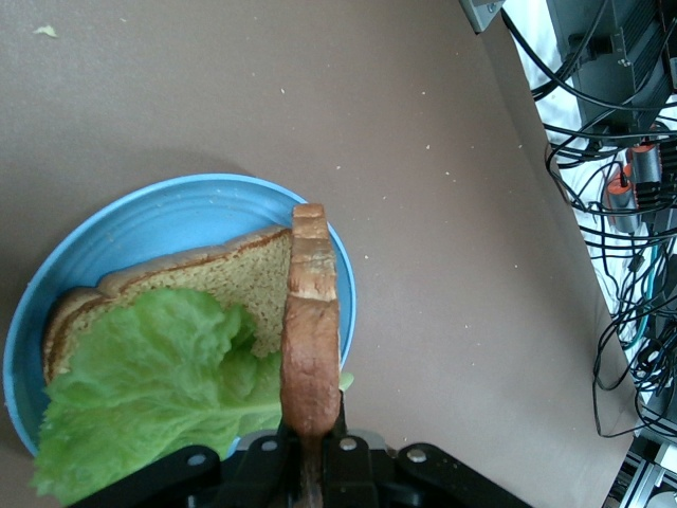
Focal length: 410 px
the ruffled lettuce leaf near (160, 393) range from camera: 20.9 cm
camera depth of the bread slice near (213, 277): 23.1 cm
point (581, 221) observed depth: 55.5 cm
less depth (point (248, 265) vs point (78, 438)): point (78, 438)
est. distance the ruffled lettuce leaf near (160, 393) to point (78, 438): 4.0 cm
estimated depth of point (102, 48): 19.3 cm
point (158, 55) depth: 20.8 cm
point (26, 218) camera distance: 19.2 cm
